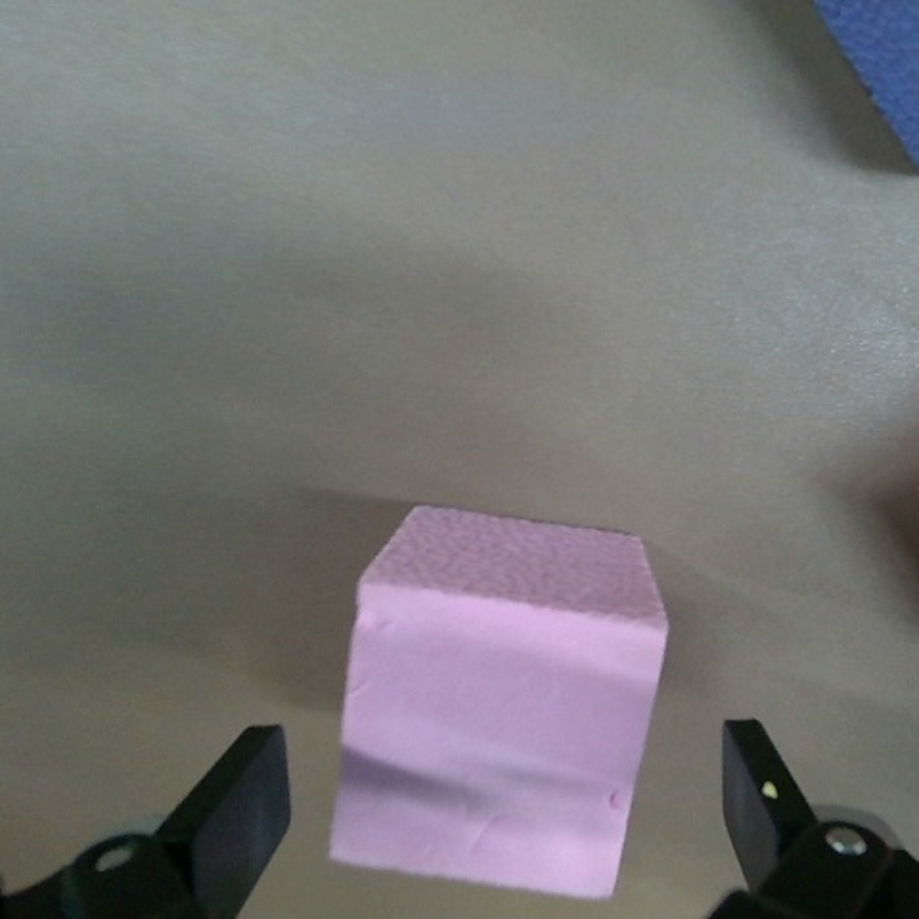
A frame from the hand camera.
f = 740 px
**Question:** Please estimate the fingertips' distance from the pink block at column 510, row 636.
**Answer:** Straight-line range from the fingertips to the pink block at column 510, row 636: 3.6 centimetres.

